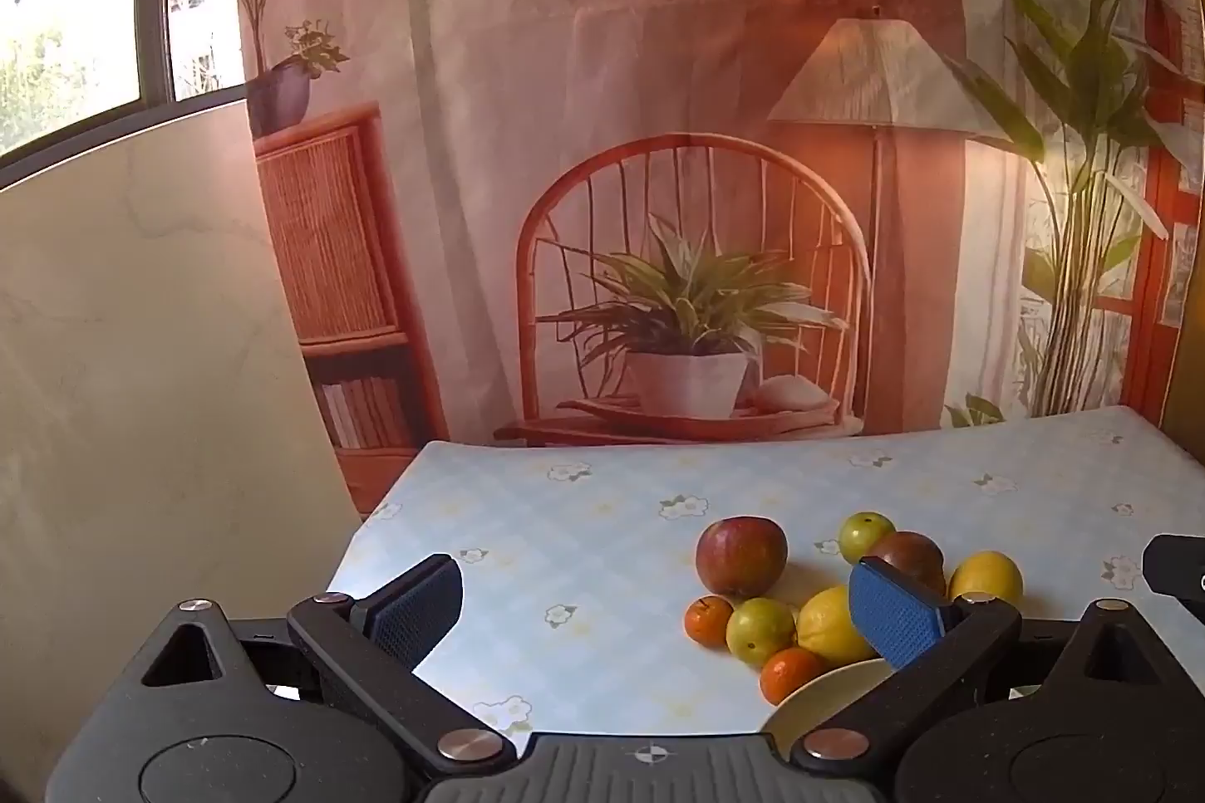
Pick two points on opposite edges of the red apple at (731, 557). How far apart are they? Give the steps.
Actual size ≈ 6.7 cm
Edges: (695, 557), (786, 557)
Size in the image = 786 - 695 = 91 px
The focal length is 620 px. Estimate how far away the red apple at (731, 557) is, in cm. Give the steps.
Distance = focal length × actual size / size in the image = 620 × 6.7 / 91 = 45.6 cm
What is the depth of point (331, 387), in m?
0.776
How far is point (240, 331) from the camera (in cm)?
83.7
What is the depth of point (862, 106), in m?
0.568
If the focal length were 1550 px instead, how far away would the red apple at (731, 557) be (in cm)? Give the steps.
Distance = focal length × actual size / size in the image = 1550 × 6.7 / 91 = 114.1 cm
